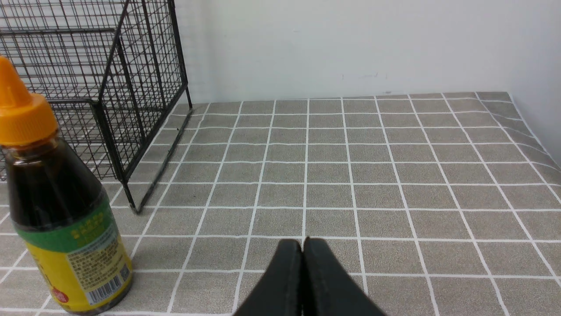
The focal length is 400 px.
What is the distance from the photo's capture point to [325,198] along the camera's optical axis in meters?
0.40

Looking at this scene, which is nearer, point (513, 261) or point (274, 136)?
point (513, 261)

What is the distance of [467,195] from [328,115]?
214mm

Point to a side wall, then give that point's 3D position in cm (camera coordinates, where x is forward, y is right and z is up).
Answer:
(543, 114), at (61.2, 40.4, 7.2)

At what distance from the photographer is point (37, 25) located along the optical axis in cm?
53.7

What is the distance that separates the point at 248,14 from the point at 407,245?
13.93 inches

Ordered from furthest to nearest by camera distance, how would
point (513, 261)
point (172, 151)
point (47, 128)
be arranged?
point (172, 151)
point (513, 261)
point (47, 128)

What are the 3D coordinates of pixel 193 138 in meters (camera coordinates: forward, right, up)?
(0.508, -0.111, 0.030)

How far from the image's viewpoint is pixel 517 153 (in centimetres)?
45.9

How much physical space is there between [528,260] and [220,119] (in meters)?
0.39

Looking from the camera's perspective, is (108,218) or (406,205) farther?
(406,205)

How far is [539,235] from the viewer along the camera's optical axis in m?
0.35

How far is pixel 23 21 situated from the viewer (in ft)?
1.75

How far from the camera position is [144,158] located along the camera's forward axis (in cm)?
47.0

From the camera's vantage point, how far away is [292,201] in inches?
15.70

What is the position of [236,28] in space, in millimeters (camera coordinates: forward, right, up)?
(534, -60, 179)

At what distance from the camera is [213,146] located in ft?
1.60

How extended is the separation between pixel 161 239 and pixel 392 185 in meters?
0.24
